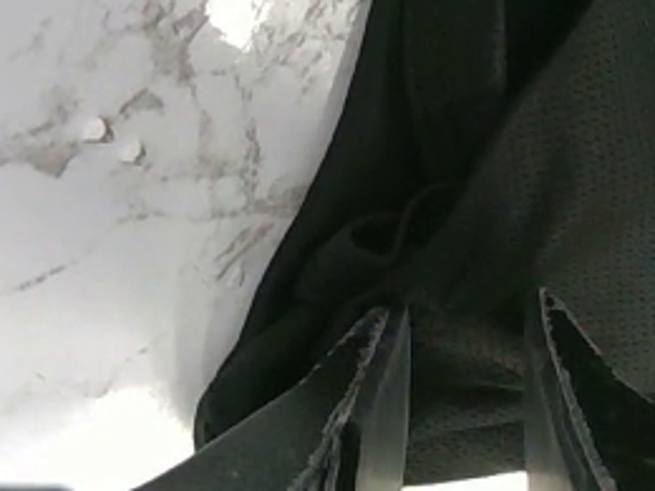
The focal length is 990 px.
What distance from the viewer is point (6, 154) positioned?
4.88 inches

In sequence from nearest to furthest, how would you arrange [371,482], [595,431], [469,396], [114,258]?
[595,431], [371,482], [114,258], [469,396]

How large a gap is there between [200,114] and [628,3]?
6.3 cm

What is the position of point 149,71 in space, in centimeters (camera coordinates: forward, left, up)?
(12.6, 2.2, 2.2)

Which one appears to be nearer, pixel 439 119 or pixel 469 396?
pixel 439 119

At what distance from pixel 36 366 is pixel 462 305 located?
0.193 feet

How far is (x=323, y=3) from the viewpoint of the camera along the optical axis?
0.427 ft

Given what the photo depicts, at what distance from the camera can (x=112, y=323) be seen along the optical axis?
13.8cm

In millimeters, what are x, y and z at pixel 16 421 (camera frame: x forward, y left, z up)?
(139, 41, -23)

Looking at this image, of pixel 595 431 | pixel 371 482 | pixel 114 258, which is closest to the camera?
pixel 595 431

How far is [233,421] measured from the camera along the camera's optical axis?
0.481 ft

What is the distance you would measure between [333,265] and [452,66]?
32 mm

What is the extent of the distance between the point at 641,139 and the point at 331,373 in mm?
65

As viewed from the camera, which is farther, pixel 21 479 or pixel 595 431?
pixel 21 479

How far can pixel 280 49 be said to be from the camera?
13.1cm

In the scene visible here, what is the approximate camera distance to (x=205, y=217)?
0.14m

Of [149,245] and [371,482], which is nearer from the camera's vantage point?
[371,482]

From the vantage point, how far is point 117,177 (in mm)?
130

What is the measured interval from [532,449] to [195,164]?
6.7 cm

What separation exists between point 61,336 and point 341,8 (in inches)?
2.24

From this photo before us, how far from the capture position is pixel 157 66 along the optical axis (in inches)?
4.96

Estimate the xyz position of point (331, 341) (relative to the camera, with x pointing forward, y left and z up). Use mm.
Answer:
(141, -1, -13)

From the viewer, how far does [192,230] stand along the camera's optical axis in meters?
0.14
